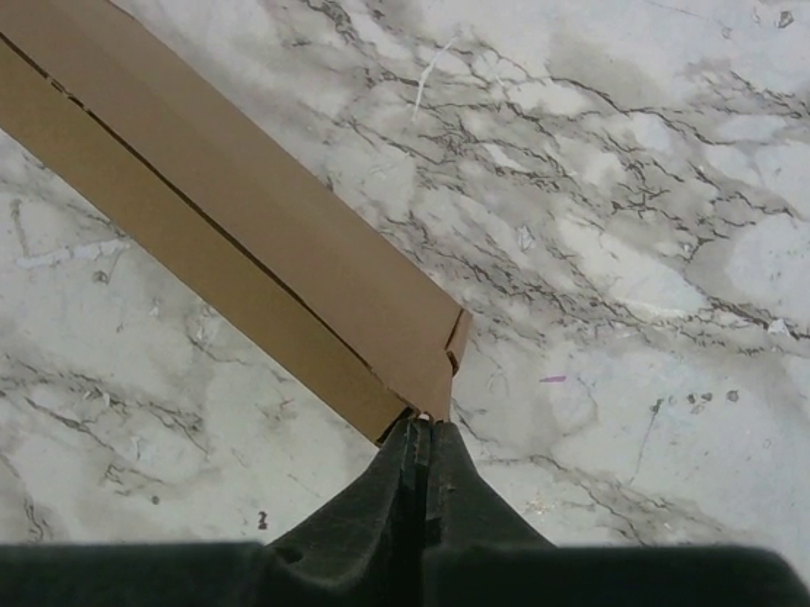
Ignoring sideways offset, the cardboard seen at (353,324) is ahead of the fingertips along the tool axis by 18 mm.
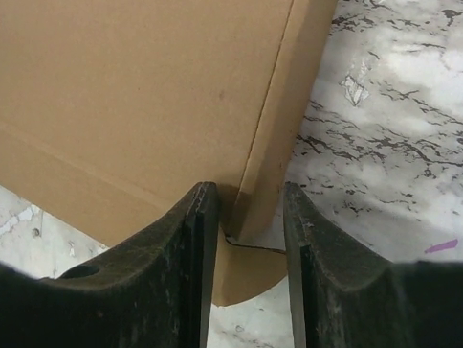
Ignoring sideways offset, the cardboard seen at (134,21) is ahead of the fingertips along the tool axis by 58 mm.
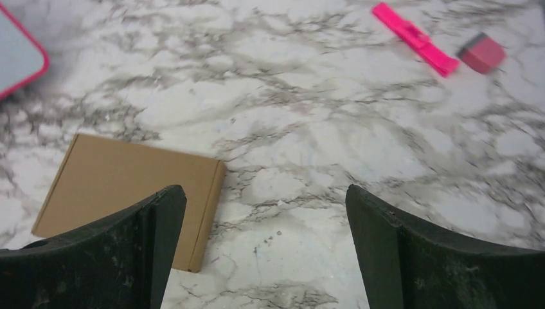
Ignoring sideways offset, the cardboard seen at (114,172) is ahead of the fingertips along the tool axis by 124 mm.
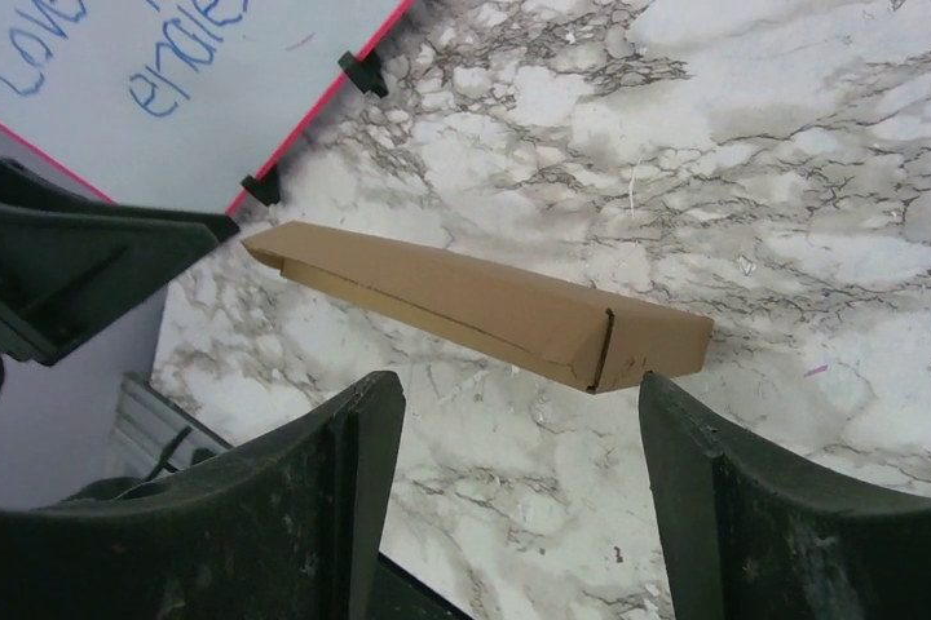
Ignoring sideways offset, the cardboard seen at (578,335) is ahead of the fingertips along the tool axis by 37 mm.
